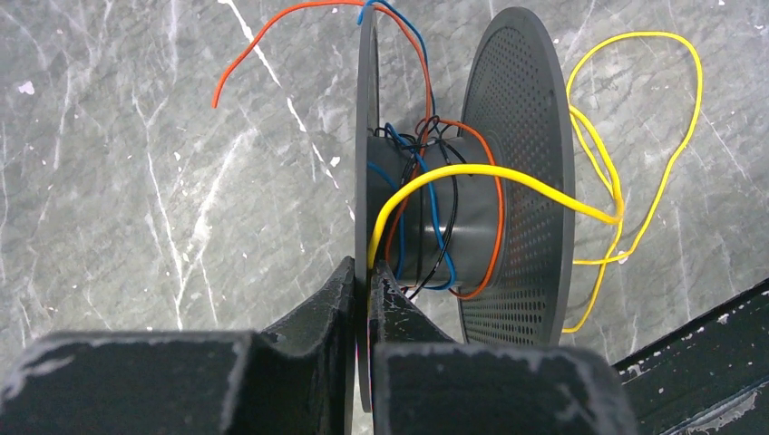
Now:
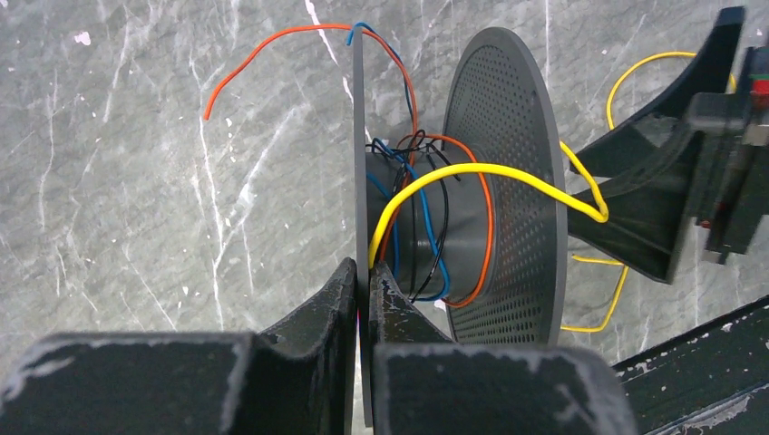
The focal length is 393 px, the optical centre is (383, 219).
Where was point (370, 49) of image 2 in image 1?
[311, 65]
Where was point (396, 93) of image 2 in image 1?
[343, 108]
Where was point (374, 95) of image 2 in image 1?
[321, 112]
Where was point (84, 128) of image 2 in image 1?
[36, 176]
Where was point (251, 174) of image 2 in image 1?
[204, 206]
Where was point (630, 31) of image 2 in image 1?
[581, 16]
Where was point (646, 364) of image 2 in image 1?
[638, 366]
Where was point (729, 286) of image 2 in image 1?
[721, 274]
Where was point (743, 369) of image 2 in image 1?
[746, 362]
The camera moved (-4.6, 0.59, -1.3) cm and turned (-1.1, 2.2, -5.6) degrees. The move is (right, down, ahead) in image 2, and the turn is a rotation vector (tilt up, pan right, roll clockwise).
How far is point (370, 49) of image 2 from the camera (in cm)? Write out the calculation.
Match in image 1: (311, 65)
Lens distortion: small
Without the rotation = (311, 65) rotated by (1.1, -2.2, 5.6) degrees = (311, 48)
Parallax in x = 311 - 370 = -59 px
Pixels from centre = 311 - 383 = -72 px
Depth = (focal length × move right - pixels from centre × move ahead) / parallax = (393 × (-4.6) - (-72) × (-1.3)) / (-59) = (-1807.8 - 93.6) / (-59) = -1901.4 / (-59) = 32.2 cm
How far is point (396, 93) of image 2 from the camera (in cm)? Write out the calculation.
Match in image 1: (343, 108)
Lens distortion: small
Without the rotation = (343, 108) rotated by (1.1, -2.2, 5.6) degrees = (339, 95)
Parallax in x = 339 - 396 = -57 px
Pixels from centre = 339 - 383 = -44 px
Depth = (focal length × move right - pixels from centre × move ahead) / parallax = (393 × (-4.6) - (-44) × (-1.3)) / (-57) = (-1807.8 - 57.2) / (-57) = -1865 / (-57) = 32.7 cm
